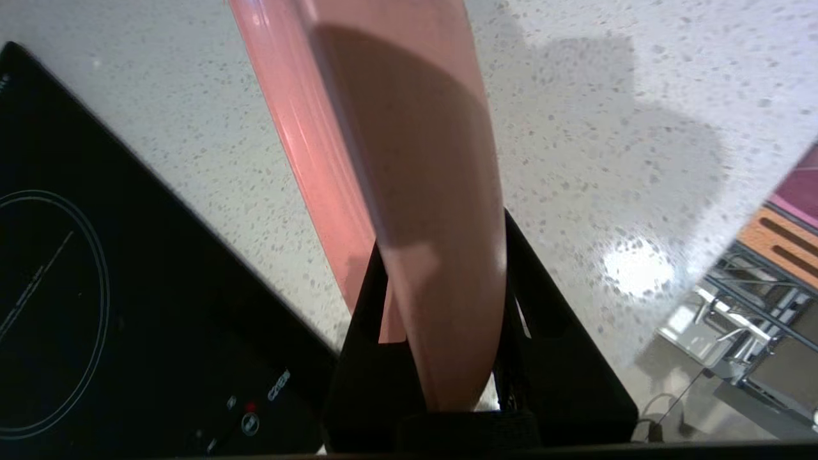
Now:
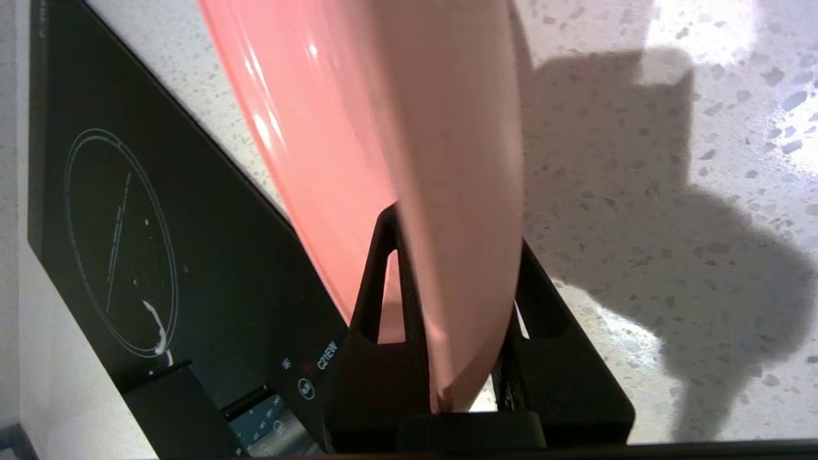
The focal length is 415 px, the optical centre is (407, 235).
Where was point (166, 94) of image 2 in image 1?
[142, 167]
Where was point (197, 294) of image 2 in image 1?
[131, 347]
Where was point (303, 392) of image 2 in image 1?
[246, 428]
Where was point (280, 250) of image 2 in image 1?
[243, 295]
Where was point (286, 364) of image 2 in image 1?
[231, 402]
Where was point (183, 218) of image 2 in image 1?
[132, 273]
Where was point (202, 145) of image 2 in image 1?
[173, 210]
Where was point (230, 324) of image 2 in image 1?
[168, 374]
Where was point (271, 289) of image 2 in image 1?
[226, 331]
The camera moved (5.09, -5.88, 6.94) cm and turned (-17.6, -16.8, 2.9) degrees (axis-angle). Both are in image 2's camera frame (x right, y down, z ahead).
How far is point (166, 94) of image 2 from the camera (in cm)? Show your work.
Same point in image 1: (142, 167)
Lens distortion: small
Corrected for the turn = (142, 167) rotated by (17.6, 16.8, -2.9) degrees = (269, 54)
Disparity in x = 269 − 166 = 103 px
Pixels from centre = 269 − 407 = -138 px
Depth = (focal length × move right − pixels from centre × move ahead) / disparity = (415 × 5.09 − (-138) × 6.94) / 103 = (2112.35 − (-957.72)) / 103 = 3070.07 / 103 = 29.8 cm
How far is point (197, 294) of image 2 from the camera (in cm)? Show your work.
Same point in image 1: (131, 347)
Lens distortion: small
Corrected for the turn = (131, 347) rotated by (17.6, 16.8, -2.9) degrees = (290, 219)
Disparity in x = 290 − 197 = 93 px
Pixels from centre = 290 − 407 = -117 px
Depth = (focal length × move right − pixels from centre × move ahead) / disparity = (415 × 5.09 − (-117) × 6.94) / 93 = (2112.35 − (-811.98)) / 93 = 2924.33 / 93 = 31.4 cm
